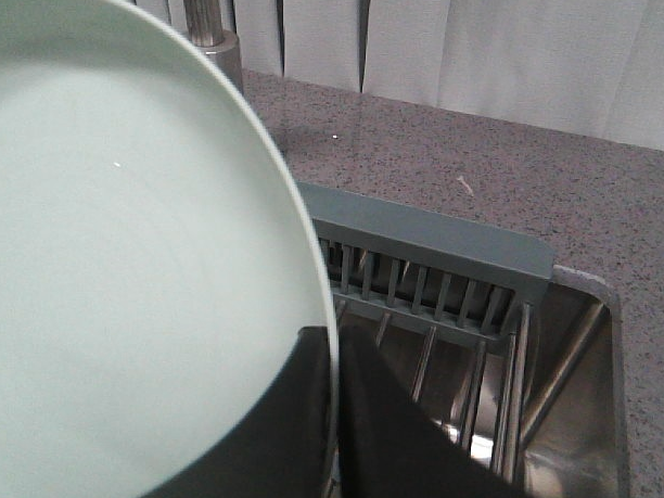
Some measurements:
Report the depth value at the spot at (122,484).
~153 mm
Is the spot at (52,424) in excess of 200 mm from the lens?
Nope
Which is nearer to the camera, would you say: the spot at (590,94) or the spot at (63,341)?
The spot at (63,341)
What is the distance between the camera and the spot at (391,65)?
~470 mm
From this vantage point, how far off is the spot at (298,27)?
~482 mm
dist the spot at (298,27) to the spot at (590,94)?
~258 mm
How far from the camera would you say the spot at (255,202) is?
~143 mm
